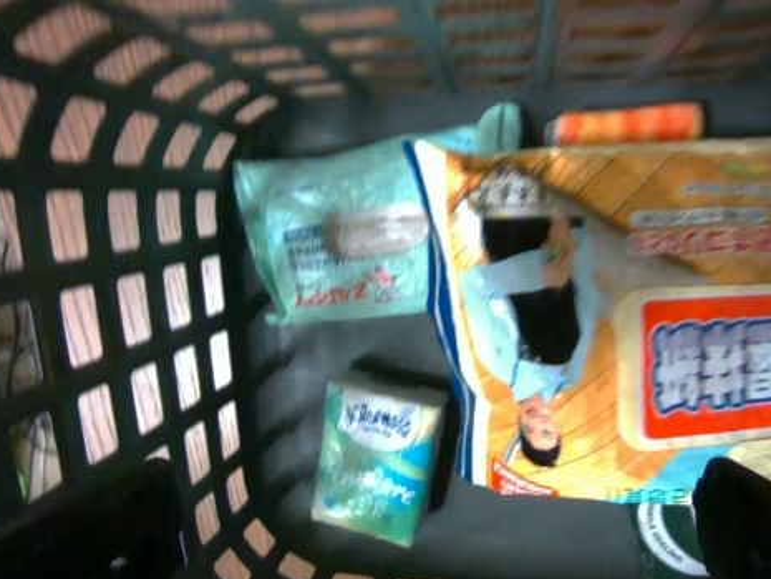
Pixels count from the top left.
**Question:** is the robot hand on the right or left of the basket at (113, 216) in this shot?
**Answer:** right

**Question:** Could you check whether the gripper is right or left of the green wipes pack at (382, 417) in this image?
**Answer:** right

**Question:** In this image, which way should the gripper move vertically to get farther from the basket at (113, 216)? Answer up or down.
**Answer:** down

